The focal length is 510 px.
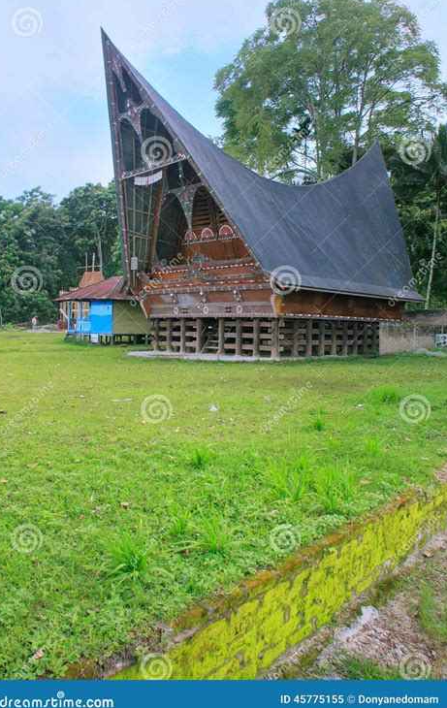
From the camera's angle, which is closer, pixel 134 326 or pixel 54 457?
pixel 54 457

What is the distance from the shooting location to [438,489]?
3.85 m

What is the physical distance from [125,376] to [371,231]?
577 inches

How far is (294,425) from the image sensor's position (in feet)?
19.0

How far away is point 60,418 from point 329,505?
13.4 ft

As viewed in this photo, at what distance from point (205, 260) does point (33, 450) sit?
496 inches

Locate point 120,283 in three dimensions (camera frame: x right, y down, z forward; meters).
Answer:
(-3.95, -2.70, 19.58)

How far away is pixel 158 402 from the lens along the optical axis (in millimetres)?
7471

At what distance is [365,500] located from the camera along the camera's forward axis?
3376 millimetres

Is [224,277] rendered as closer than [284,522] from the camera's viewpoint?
No

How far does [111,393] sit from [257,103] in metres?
23.4

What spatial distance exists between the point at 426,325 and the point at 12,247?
114 feet

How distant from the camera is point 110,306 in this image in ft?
88.5

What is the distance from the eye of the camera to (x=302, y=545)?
2.75m

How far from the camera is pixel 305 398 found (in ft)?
25.8

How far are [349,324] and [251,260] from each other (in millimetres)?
5365

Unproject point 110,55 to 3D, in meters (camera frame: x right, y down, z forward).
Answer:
(-3.67, -9.65, 16.50)

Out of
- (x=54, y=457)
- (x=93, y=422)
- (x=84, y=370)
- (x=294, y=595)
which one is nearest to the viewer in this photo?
(x=294, y=595)

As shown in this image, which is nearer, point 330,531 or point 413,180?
point 330,531

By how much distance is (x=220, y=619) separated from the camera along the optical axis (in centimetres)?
218

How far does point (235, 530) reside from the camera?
292 cm

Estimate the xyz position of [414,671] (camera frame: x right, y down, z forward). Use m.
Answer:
(0.90, 1.50, 2.41)

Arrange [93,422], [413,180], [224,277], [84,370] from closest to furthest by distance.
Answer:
[93,422]
[84,370]
[224,277]
[413,180]
